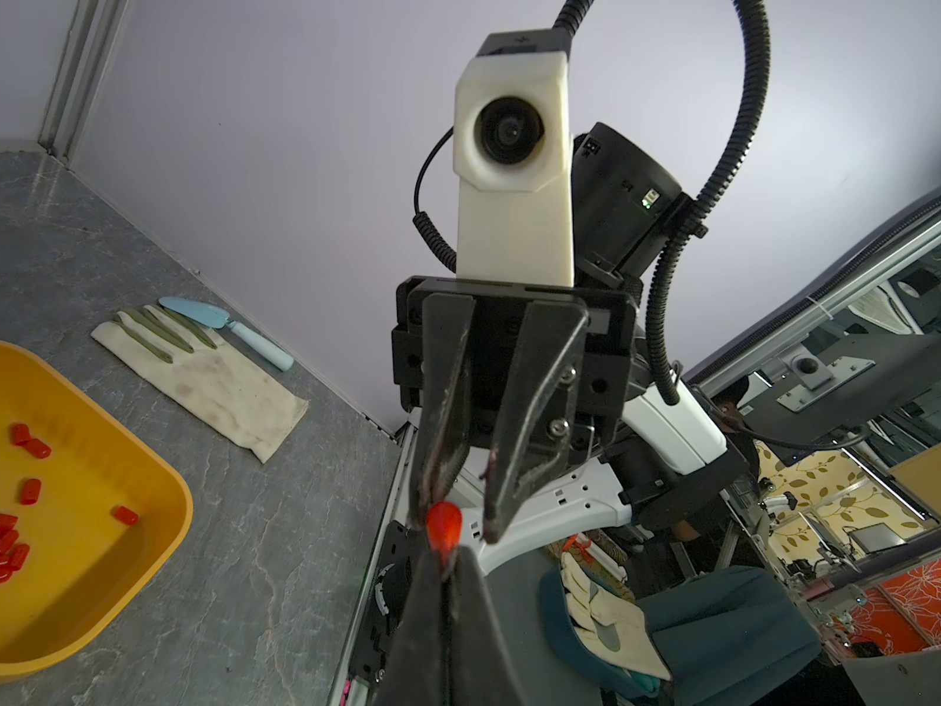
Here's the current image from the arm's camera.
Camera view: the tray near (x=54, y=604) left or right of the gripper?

left

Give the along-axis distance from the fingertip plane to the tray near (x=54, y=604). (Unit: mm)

approximately 132 millimetres

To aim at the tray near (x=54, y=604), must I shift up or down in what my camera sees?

down

